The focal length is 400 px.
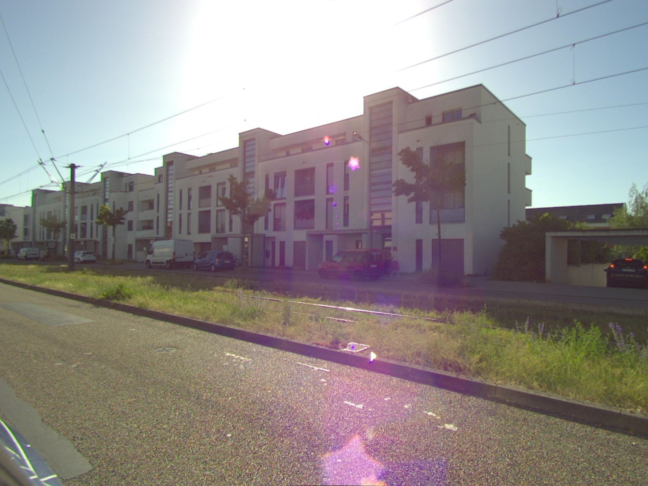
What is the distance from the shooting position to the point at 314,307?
419 inches

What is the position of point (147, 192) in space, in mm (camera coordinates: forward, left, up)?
(57962, 24887, 6958)

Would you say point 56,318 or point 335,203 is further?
point 335,203

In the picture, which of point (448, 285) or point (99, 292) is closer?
point (99, 292)

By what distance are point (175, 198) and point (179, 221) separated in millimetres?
2809

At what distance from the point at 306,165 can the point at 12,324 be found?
28.3 m

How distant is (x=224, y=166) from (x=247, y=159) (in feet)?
23.5

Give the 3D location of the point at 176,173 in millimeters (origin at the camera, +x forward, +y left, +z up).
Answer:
(49735, 17929, 8284)

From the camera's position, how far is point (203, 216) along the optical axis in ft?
153

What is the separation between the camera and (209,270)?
31.0 m

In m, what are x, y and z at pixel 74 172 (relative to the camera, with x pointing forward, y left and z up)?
(28.33, 17.11, 4.69)

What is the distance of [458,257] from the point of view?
25.8 m

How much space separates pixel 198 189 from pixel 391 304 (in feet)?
129

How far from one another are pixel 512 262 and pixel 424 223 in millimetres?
7270

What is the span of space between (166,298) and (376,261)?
12.9 m

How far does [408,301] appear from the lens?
12.4 metres

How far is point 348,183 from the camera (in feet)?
105

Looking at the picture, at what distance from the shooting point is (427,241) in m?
27.2

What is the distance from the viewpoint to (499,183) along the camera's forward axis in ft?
94.9

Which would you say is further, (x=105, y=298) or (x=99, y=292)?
(x=99, y=292)

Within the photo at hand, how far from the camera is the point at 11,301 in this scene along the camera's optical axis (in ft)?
38.9

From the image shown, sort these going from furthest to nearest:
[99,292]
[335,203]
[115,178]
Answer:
[115,178]
[335,203]
[99,292]

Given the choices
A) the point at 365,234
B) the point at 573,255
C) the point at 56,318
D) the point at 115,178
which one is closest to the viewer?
the point at 56,318
